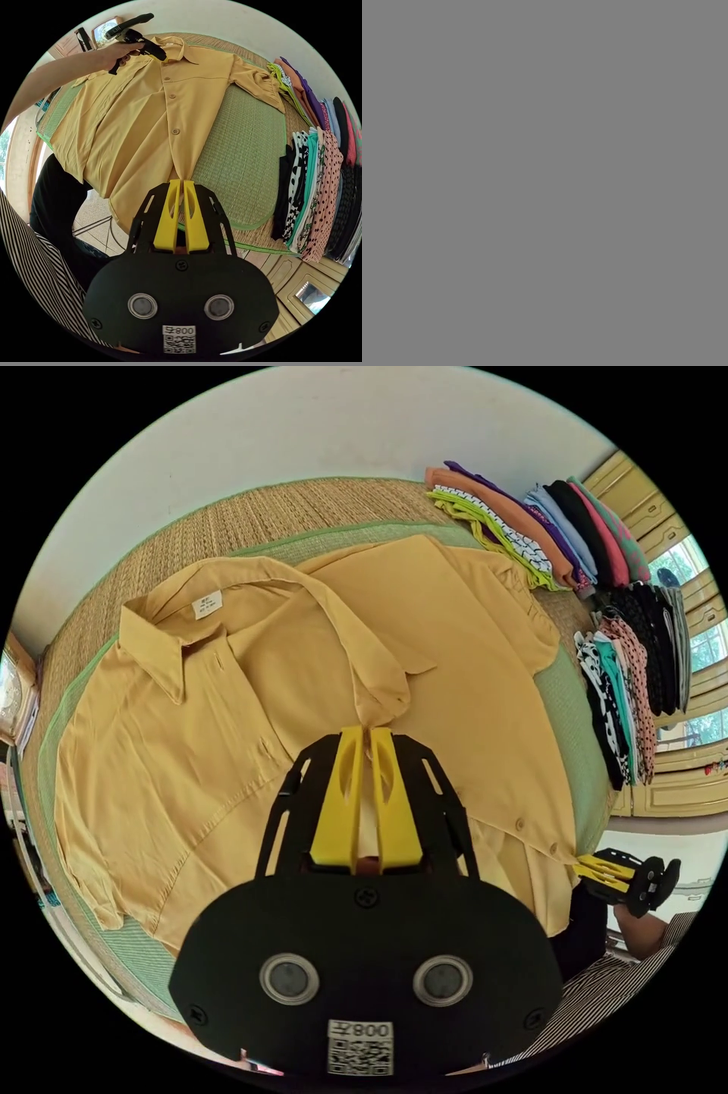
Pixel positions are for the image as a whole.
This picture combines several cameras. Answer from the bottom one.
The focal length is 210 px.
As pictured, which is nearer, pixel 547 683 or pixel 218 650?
pixel 218 650

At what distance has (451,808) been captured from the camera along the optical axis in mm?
76

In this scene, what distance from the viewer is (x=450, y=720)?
194 mm

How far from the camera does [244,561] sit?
0.501ft

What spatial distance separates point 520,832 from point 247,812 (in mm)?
278

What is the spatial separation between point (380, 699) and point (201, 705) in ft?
0.516

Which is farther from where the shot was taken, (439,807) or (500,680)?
(500,680)

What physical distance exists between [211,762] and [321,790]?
130 mm

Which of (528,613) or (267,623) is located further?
(528,613)

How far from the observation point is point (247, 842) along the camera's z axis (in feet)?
0.483

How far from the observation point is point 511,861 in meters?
0.187

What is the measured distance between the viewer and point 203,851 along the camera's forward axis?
0.447 feet

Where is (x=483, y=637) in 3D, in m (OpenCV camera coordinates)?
(0.132, -0.115, 0.211)

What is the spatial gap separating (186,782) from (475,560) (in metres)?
0.452

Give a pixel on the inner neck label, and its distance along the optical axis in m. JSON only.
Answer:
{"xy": [206, 605], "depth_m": 0.152}

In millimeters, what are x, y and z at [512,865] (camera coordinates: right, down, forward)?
(165, 148, 186)

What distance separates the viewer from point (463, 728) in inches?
7.70

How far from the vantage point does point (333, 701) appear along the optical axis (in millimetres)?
176
